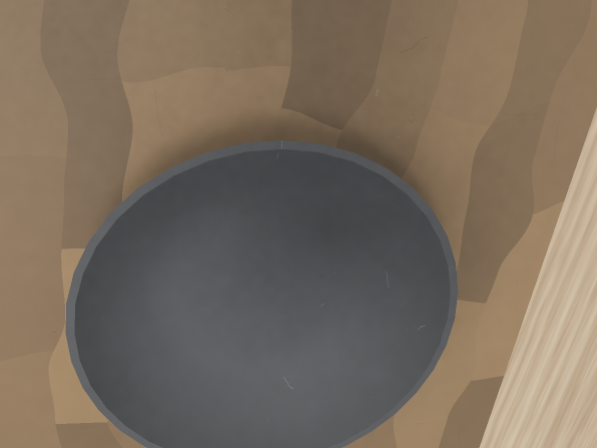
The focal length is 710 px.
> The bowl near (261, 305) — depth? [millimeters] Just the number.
290
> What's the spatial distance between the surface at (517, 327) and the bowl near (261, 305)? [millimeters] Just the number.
121
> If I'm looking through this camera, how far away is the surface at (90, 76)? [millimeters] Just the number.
239
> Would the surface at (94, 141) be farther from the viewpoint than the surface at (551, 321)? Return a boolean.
false
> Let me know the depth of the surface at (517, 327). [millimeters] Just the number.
326
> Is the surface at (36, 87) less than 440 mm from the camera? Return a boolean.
true
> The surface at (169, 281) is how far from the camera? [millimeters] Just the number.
277
